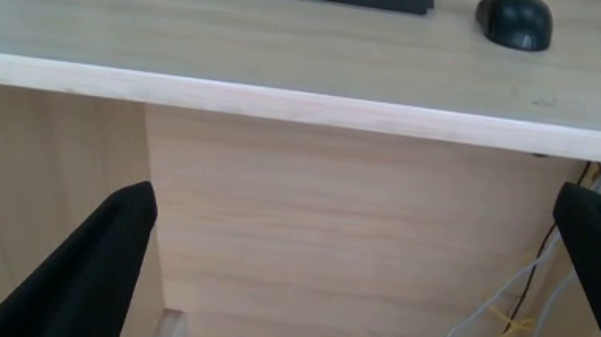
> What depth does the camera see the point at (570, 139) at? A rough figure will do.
28 centimetres
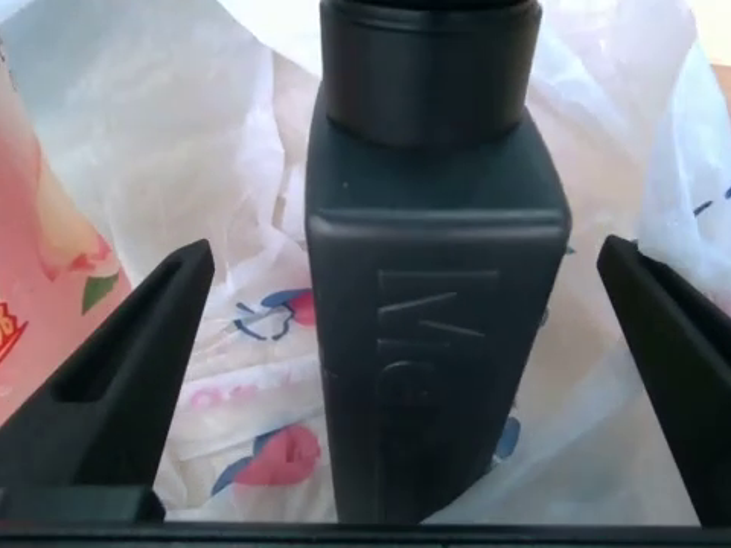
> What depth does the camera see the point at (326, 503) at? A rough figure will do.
14 centimetres
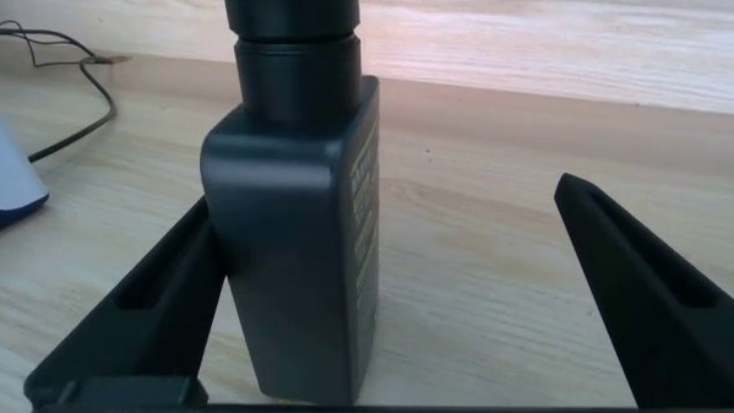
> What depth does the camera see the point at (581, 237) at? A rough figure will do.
11 centimetres
